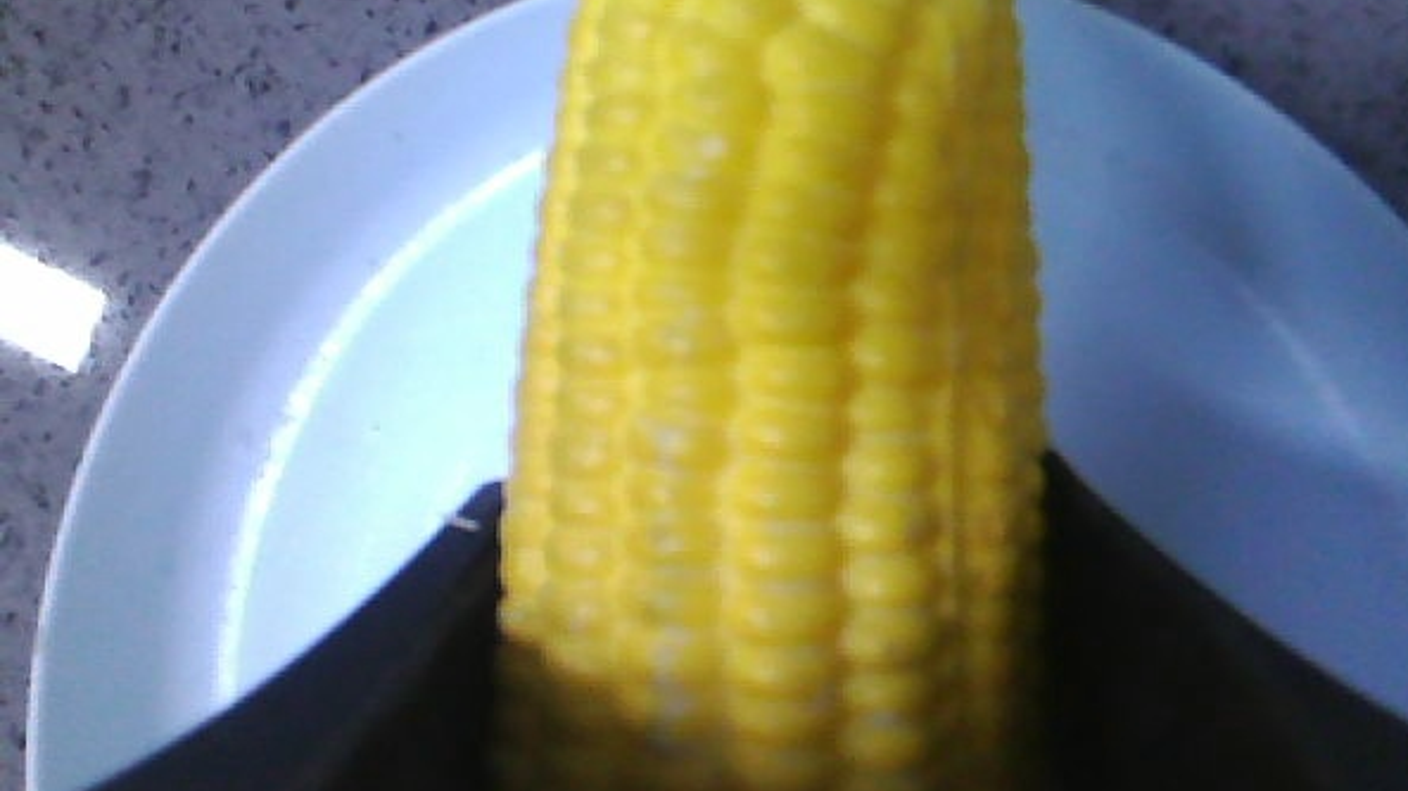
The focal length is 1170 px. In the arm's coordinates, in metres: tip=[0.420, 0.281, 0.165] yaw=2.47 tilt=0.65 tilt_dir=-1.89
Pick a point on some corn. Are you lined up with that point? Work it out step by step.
Corn: at (772, 521)
Spot straight below the gripper: (782, 559)
Gap right in the picture ≈ 0.008 m
Gap up in the picture ≈ 0.003 m
Picture right, in the arm's axes = (cos(yaw), sin(yaw)) = (cos(2.47), sin(2.47)) = (-0.783, 0.622)
Picture up, in the arm's axes = (-sin(yaw), cos(yaw)) = (-0.622, -0.783)
Move = gap right × picture right + gap up × picture up = 0.008 × (-0.783, 0.622) + 0.003 × (-0.622, -0.783) = (-0.008, 0.003) m
Target = tip + move = (0.420, 0.281) + (-0.008, 0.003) = (0.412, 0.284) m
Distance to move = √((-0.008)² + 0.003²) = 0.009 m
Lined up (within 0.02 m)? 0.009 < 0.02, so yes
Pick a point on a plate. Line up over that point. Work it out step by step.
Plate: at (1285, 395)
Spot straight below the gripper: (782, 559)
Gap right in the picture ≈ 0.053 m
Gap up in the picture ≈ 0.017 m
Picture right, in the arm's axes = (cos(yaw), sin(yaw)) = (cos(2.47), sin(2.47)) = (-0.783, 0.622)
Picture up, in the arm's axes = (-sin(yaw), cos(yaw)) = (-0.622, -0.783)
Move = gap right × picture right + gap up × picture up = 0.053 × (-0.783, 0.622) + 0.017 × (-0.622, -0.783) = (-0.052, 0.020) m
Target = tip + move = (0.420, 0.281) + (-0.052, 0.020) = (0.368, 0.301) m
Distance to move = √((-0.052)² + 0.020²) = 0.056 m
Lined up before the move (within 0.02 m)? 0.056 ≥ 0.02, so no
